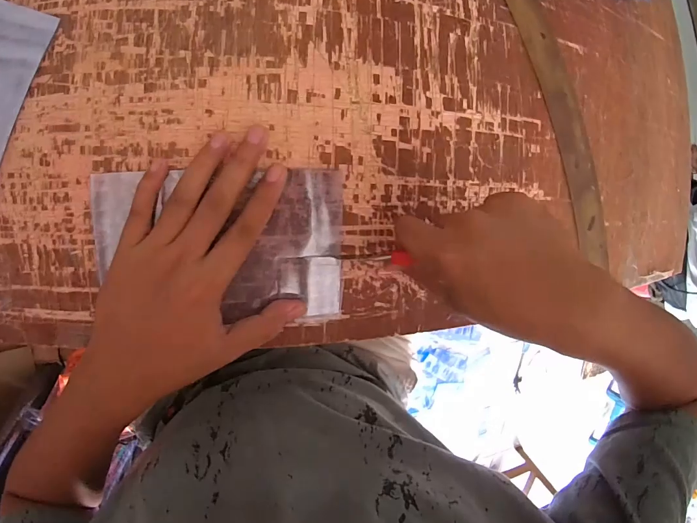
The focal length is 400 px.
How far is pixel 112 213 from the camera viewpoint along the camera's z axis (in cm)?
22.6

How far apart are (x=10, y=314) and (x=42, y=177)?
0.110 meters

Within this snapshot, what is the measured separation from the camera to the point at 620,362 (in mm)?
237

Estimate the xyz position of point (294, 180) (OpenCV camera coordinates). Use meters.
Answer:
(-0.036, -0.054, 0.261)

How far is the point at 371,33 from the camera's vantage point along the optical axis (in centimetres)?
25.1

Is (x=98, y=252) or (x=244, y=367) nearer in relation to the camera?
(x=98, y=252)

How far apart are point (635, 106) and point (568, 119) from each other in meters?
0.140

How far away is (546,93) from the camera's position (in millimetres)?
309

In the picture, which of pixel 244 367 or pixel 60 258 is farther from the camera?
pixel 244 367

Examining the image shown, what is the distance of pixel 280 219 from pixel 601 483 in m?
0.328

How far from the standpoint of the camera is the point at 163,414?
1.340 feet

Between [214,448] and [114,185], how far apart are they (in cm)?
21.4

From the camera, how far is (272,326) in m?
0.265

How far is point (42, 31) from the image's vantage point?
0.170 m

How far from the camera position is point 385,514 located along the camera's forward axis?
237mm

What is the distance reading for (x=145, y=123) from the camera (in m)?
0.220

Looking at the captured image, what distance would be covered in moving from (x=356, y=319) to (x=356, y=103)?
158mm

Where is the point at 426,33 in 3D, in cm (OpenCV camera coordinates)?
(6.5, -16.8, 26.3)

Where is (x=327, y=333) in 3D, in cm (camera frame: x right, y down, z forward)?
(-1.5, 5.4, 29.8)

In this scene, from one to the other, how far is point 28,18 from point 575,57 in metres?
0.473
